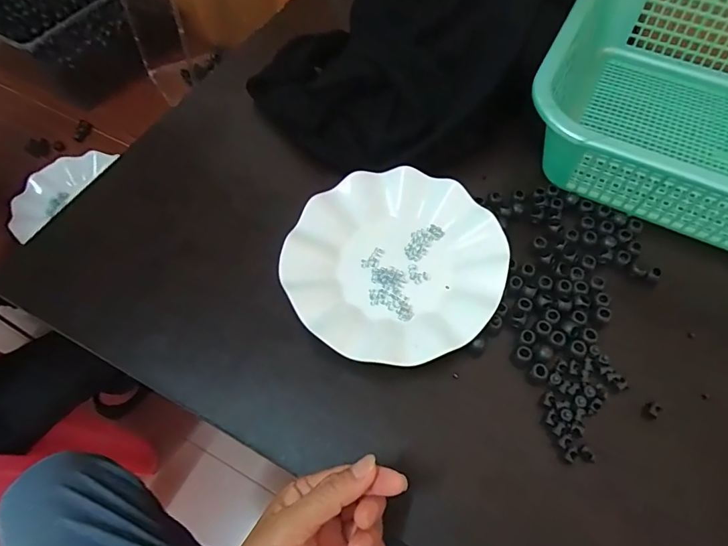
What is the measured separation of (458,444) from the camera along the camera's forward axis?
33.1 centimetres

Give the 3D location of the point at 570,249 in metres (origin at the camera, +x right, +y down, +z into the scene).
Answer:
(0.185, -0.021, 0.380)

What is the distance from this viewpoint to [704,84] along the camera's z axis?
18.36 inches

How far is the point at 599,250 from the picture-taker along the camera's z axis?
1.249 feet

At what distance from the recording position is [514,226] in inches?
15.76

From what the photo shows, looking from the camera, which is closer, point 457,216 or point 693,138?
point 457,216

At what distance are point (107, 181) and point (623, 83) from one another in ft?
1.877

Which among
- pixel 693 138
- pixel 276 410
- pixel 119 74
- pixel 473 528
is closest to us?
pixel 473 528

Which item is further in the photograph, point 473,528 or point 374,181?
point 374,181

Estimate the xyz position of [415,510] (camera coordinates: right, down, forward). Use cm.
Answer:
(3.7, 16.8, 31.2)

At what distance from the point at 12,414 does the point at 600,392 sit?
0.800 m

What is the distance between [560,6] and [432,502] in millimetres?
460

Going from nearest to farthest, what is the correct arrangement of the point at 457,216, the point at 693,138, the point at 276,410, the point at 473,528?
the point at 473,528, the point at 276,410, the point at 457,216, the point at 693,138

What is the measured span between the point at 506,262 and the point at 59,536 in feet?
1.665

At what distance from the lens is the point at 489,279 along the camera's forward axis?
36.4 centimetres

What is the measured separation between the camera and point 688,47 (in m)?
0.466

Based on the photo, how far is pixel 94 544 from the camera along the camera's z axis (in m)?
0.468

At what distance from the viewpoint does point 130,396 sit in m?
1.029

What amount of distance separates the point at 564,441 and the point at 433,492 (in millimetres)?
103

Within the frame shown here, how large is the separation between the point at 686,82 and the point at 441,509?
1.698 ft

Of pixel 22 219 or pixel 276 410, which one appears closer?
pixel 276 410

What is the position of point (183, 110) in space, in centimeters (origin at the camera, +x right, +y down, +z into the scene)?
(-19.4, -17.6, 49.0)

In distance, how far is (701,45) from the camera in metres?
0.459
